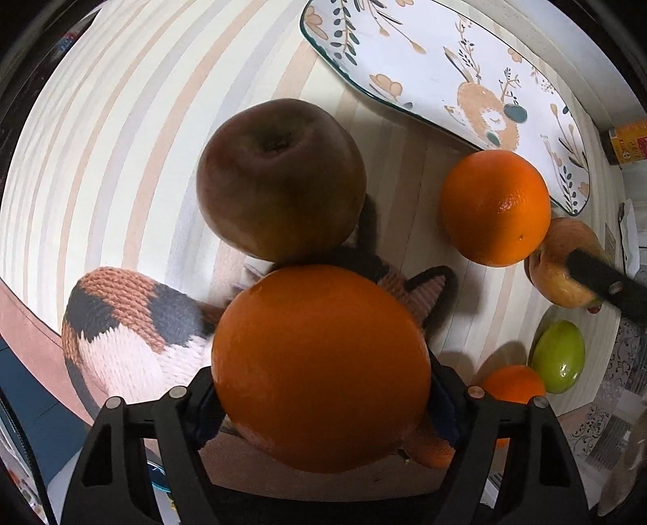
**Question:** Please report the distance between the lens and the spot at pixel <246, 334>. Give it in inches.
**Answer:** 2.7 inches

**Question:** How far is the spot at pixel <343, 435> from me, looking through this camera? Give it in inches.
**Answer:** 2.4 inches

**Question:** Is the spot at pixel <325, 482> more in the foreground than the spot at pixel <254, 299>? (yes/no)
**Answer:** no

